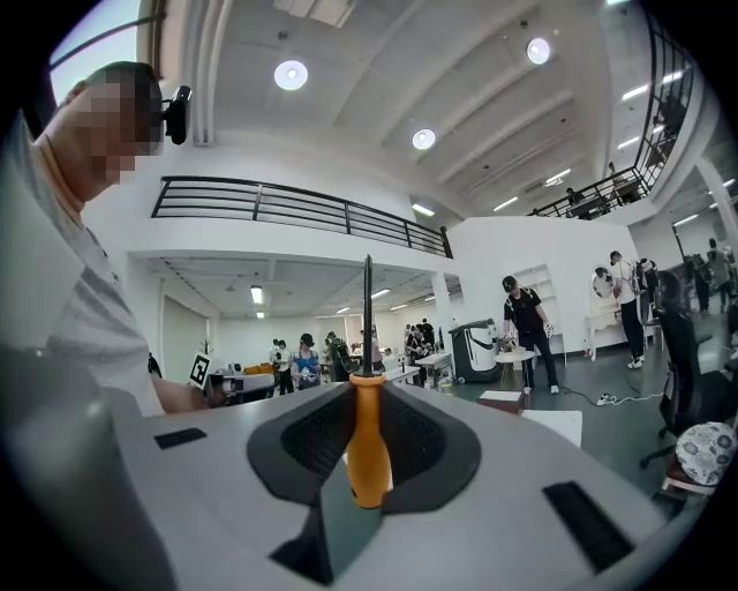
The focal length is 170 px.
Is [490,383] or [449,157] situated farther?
[449,157]

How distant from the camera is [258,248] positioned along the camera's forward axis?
6.153 ft

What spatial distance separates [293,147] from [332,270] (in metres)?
2.75

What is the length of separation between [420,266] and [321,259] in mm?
1985

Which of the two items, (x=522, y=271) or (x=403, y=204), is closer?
(x=522, y=271)

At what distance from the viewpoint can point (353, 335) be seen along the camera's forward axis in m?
6.83

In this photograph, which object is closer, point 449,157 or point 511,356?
point 511,356

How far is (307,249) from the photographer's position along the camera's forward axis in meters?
2.21

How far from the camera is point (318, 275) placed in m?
3.36

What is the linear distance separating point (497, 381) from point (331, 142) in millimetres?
5925

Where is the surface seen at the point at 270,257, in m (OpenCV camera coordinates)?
(-1.320, -0.513, 2.074)

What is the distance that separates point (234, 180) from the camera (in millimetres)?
1950

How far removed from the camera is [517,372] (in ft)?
8.16

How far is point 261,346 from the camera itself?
5.49m

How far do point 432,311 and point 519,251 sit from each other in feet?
13.47

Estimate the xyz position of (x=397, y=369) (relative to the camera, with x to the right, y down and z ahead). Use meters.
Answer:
(0.456, 1.270, 2.889)

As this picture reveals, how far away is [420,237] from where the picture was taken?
12.715 ft
